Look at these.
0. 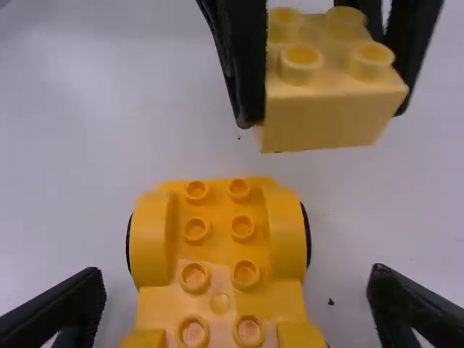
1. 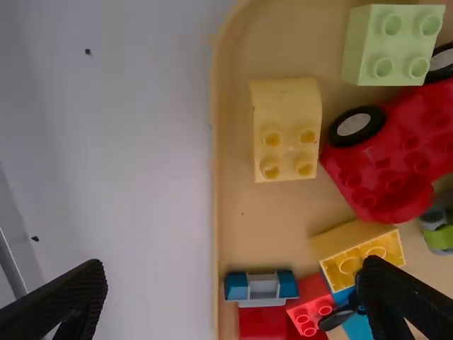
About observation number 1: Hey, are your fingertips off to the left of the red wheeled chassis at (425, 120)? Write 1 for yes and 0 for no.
1
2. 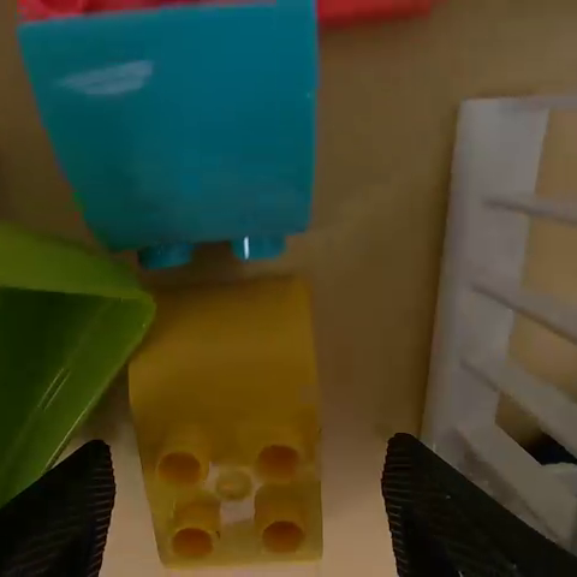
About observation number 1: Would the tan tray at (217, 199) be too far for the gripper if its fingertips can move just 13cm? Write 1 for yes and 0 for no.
0
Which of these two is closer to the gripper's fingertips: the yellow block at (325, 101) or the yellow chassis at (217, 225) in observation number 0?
yellow chassis
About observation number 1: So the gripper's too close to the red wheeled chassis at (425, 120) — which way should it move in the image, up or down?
down
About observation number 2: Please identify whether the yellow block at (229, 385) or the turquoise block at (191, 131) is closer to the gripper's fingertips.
yellow block
